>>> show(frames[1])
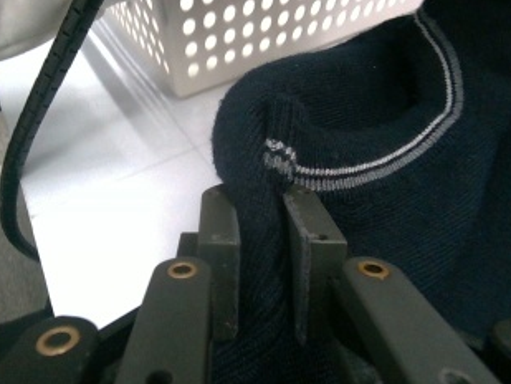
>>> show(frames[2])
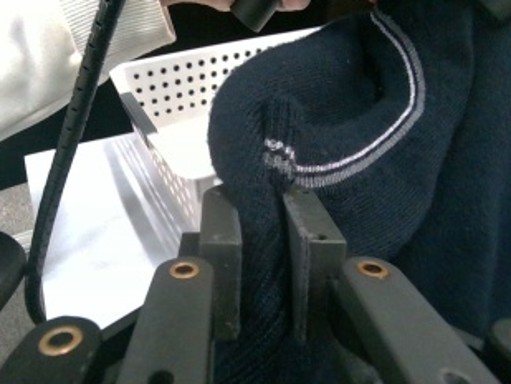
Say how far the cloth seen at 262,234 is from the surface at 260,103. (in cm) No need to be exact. Somewhere around 5 cm.
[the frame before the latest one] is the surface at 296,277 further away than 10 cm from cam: no
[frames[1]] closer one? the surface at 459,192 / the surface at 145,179 The nearer one is the surface at 459,192.
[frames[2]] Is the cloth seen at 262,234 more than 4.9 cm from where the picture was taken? yes
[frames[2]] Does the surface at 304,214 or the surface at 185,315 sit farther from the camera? My answer is the surface at 304,214.
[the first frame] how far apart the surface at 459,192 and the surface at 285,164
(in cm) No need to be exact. Best guess: 10 cm.
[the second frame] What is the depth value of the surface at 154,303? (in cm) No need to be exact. It's roughly 6 cm from the lens.
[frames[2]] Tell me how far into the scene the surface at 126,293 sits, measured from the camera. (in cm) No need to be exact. 25 cm or so.
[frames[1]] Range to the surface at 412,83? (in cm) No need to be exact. The surface at 412,83 sits about 19 cm away.
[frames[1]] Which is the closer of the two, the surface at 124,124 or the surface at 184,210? The surface at 184,210 sits closer.
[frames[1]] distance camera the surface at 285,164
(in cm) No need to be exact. Approximately 12 cm.
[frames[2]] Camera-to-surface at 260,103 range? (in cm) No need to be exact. It's about 11 cm away.
